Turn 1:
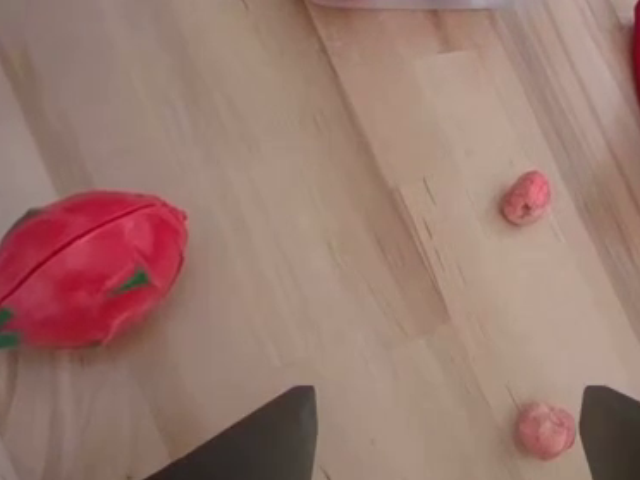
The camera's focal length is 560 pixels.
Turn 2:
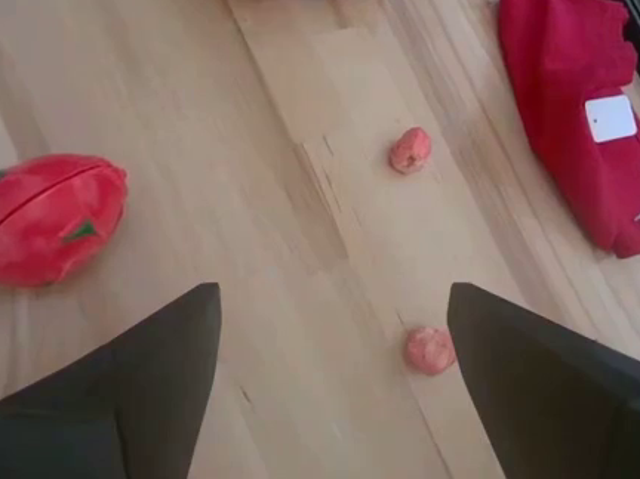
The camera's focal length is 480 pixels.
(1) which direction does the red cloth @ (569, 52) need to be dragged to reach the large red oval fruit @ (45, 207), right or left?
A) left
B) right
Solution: A) left
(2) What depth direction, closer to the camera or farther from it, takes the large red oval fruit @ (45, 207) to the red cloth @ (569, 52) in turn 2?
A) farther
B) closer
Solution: A) farther
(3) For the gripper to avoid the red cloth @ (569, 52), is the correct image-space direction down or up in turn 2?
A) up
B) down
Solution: B) down
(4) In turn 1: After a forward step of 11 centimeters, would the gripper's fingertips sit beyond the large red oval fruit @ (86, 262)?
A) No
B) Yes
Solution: B) Yes
